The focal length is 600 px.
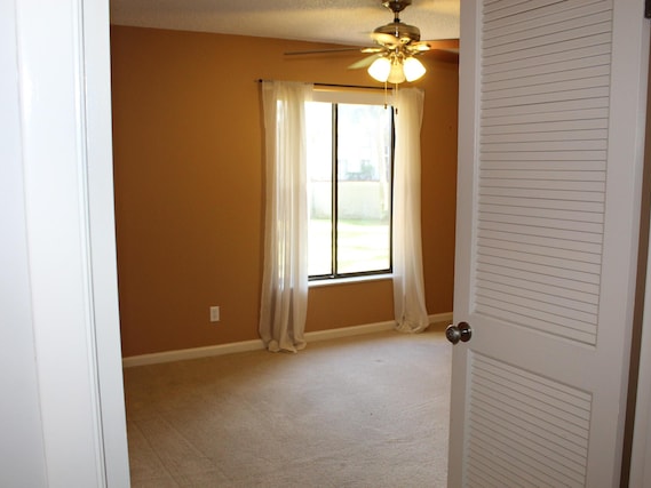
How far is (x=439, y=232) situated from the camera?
5.80 m

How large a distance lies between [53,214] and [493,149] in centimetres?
149

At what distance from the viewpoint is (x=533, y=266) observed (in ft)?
5.94

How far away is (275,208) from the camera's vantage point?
15.7 feet

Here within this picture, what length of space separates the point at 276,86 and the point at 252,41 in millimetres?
394

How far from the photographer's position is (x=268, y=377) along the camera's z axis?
432 cm

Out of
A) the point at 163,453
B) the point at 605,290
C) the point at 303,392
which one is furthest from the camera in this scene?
the point at 303,392

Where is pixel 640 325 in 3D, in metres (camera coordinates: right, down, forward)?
(0.85, 0.22, 1.60)

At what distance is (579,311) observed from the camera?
1683mm

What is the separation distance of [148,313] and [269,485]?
2.10 m

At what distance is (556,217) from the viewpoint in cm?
173

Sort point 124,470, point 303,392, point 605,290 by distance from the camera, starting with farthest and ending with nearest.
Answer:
point 303,392
point 605,290
point 124,470

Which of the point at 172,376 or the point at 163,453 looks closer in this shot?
the point at 163,453

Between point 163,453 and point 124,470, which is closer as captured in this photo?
point 124,470

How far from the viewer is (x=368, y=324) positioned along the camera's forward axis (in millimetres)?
5516

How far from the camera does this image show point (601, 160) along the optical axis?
1.59 m

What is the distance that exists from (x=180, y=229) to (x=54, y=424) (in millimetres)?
3906

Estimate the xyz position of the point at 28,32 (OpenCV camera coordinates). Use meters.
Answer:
(-0.36, -0.26, 0.73)

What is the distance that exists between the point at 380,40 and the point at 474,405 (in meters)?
2.26

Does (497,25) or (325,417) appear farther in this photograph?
(325,417)

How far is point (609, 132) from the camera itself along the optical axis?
1.57 m

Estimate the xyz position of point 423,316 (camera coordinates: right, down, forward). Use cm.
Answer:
(91, 67, 554)

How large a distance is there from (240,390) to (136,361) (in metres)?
0.98
